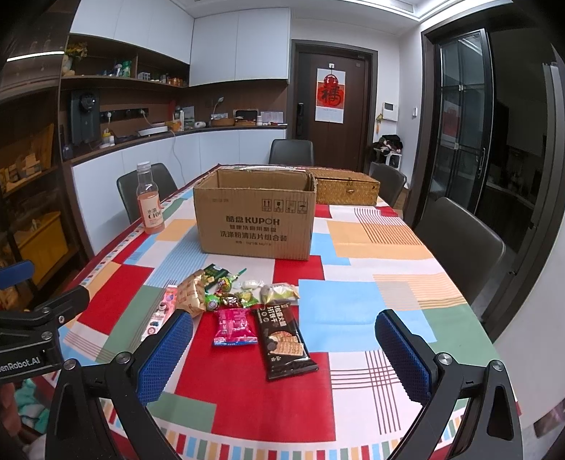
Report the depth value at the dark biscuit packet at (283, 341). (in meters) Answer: 0.264 m.
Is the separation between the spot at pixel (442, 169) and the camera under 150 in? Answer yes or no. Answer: Yes.
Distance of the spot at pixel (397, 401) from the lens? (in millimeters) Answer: 185 mm.
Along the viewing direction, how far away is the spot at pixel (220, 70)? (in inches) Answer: 68.8 in.
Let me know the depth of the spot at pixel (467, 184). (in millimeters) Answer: 1185 mm.
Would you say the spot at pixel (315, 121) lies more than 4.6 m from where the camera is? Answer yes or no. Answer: No.
